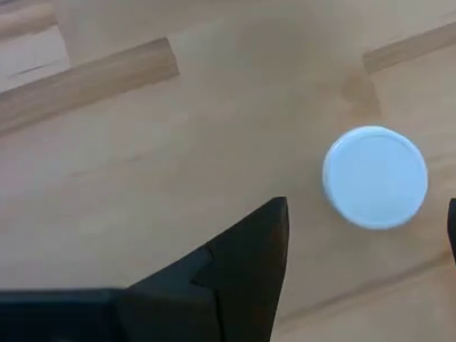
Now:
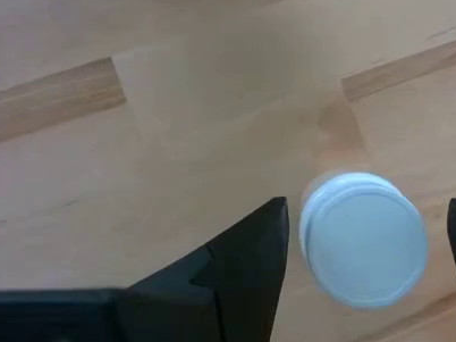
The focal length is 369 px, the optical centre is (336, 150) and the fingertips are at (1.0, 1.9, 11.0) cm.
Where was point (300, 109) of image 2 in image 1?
[325, 81]
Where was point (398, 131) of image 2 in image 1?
[413, 100]
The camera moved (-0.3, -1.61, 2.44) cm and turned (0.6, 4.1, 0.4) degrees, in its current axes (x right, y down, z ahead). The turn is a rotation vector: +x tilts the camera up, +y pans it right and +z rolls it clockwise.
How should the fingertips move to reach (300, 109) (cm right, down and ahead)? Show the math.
Match in image 1: (325, 81)
Lens distortion: small
With the camera's turn undone = (325, 81) rotated by (-0.6, -4.1, -0.4) degrees = (298, 85)
Parallax in y = 85 - 109 = -24 px
Pixels from centre = 85 - 150 = -65 px
Depth = (focal length · move down - pixels from centre · move ahead) / parallax = (369 · (-1.61) - (-65) · 2.44) / (-24) = (-594.09 - (-158.6)) / (-24) = -435.49 / (-24) = 18.1 cm
Right of the camera = (x - centre x) · depth / focal length = (300 - 336) · 18.1 / 369 = -1.8 cm
Down from the camera = (y - centre y) · depth / focal length = (109 - 150) · 18.1 / 369 = -2.0 cm
From the fingertips = (right, down, depth) - fingertips = (-1.8, -2.0, 18.1) - (1.0, 1.9, 11.0) = (-2.8, -3.9, 7.1) cm
Would closing now pinch that exact spot? no
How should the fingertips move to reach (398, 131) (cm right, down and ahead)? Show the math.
Match in image 1: (413, 100)
Lens distortion: small
With the camera's turn undone = (413, 100) rotated by (-0.6, -4.1, -0.4) degrees = (385, 104)
Parallax in y = 104 - 131 = -27 px
Pixels from centre = 104 - 150 = -46 px
Depth = (focal length · move down - pixels from centre · move ahead) / parallax = (369 · (-1.61) - (-46) · 2.44) / (-27) = (-594.09 - (-112.24)) / (-27) = -481.85 / (-27) = 17.8 cm
Right of the camera = (x - centre x) · depth / focal length = (398 - 336) · 17.8 / 369 = 3.0 cm
Down from the camera = (y - centre y) · depth / focal length = (131 - 150) · 17.8 / 369 = -0.9 cm
From the fingertips = (right, down, depth) - fingertips = (3.0, -0.9, 17.8) - (1.0, 1.9, 11.0) = (2.0, -2.8, 6.8) cm
Would closing now pinch that exact spot? no
